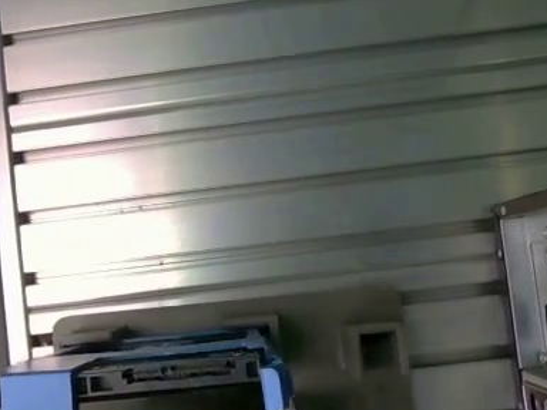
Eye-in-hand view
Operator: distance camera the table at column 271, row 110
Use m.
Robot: 0.367
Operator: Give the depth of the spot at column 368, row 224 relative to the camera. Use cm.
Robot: 36.1
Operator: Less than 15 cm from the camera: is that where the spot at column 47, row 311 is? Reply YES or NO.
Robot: NO
